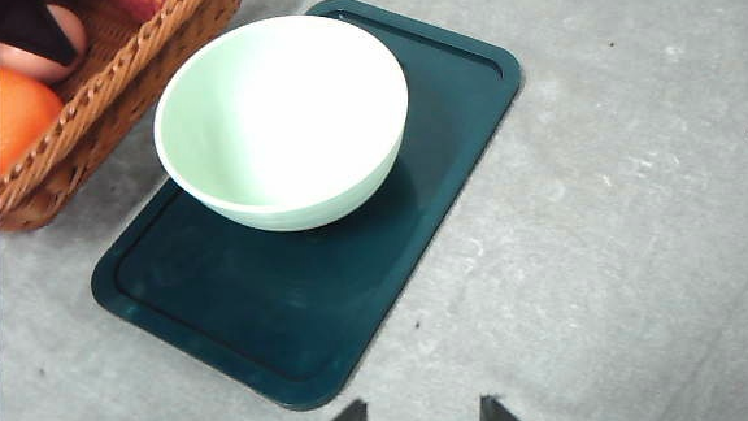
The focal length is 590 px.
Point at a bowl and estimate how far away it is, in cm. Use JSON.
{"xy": [278, 122], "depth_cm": 35.8}
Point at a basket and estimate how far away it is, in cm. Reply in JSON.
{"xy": [131, 60], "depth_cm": 33.1}
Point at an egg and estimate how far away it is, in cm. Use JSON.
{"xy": [13, 57], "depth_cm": 36.1}
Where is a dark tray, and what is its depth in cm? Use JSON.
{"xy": [282, 309], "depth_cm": 32.3}
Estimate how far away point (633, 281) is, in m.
0.32
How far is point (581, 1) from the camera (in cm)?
41.9
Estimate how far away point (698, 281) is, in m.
0.32
